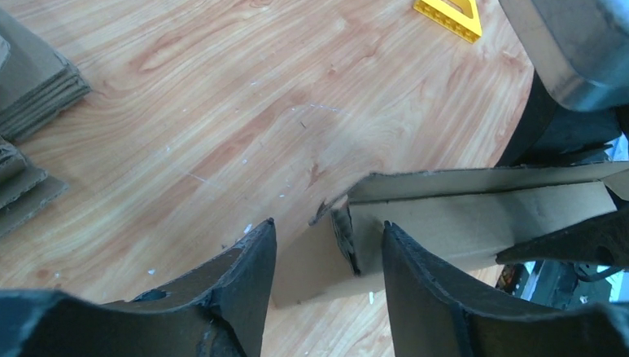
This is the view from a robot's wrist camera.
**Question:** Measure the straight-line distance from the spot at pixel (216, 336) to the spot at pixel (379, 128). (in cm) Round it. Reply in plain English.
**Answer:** The Euclidean distance from the spot at pixel (216, 336) to the spot at pixel (379, 128) measures 30 cm.

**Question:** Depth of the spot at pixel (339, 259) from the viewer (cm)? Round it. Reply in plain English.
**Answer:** The spot at pixel (339, 259) lies at roughly 15 cm from the camera.

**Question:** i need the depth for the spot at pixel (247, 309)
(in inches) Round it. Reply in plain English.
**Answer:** The range from the camera to the spot at pixel (247, 309) is 4 in.

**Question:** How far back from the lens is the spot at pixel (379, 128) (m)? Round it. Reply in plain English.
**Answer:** In camera coordinates, the spot at pixel (379, 128) has a depth of 0.35 m.

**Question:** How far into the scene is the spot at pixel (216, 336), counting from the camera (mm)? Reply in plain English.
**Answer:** The z-distance from the camera to the spot at pixel (216, 336) is 68 mm.

